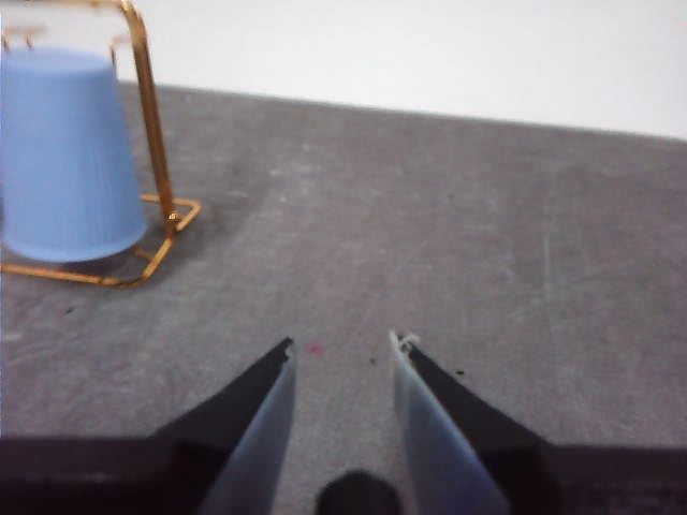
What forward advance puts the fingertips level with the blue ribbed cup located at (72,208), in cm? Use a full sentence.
In the gripper's forward direction, the gap from the tips to the blue ribbed cup located at (72,208) measures 15.3 centimetres.
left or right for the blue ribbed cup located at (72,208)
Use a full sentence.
The lateral correction needed for the blue ribbed cup located at (72,208) is to the left.
